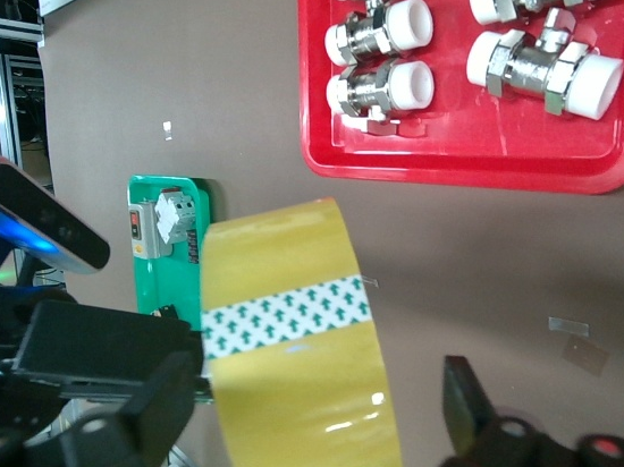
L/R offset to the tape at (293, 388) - Left: 0.9cm
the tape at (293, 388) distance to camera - 14.7cm
